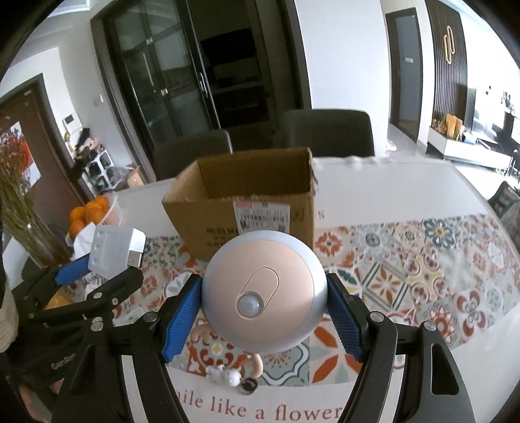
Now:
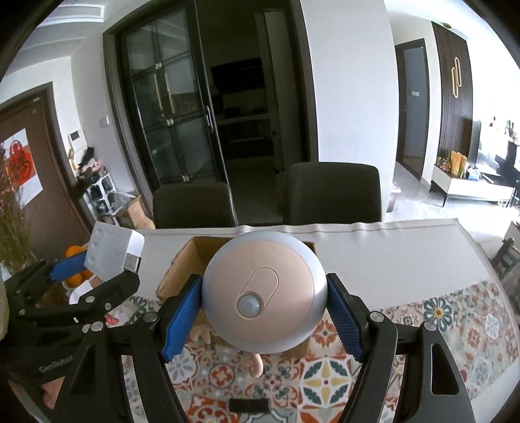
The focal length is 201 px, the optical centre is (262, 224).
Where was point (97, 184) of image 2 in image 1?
[95, 161]
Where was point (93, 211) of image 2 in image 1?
[93, 189]
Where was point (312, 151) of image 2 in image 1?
[306, 106]
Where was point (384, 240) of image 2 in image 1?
[379, 171]
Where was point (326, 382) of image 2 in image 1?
hidden
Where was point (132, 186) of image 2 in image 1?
[130, 159]
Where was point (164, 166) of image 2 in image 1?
[161, 135]
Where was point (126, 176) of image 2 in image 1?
[124, 150]
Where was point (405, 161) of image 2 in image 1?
[400, 124]
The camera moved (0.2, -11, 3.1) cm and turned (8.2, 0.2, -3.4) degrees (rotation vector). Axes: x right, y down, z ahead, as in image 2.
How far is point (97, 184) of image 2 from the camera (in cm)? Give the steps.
Same point in image 1: (95, 161)
Lens distortion: too large to triangulate
Depth by eye ≈ 134.7 cm
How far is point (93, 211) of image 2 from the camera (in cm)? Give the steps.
Same point in image 1: (93, 189)
Lens distortion: too large to triangulate
Depth by eye ≈ 152.2 cm
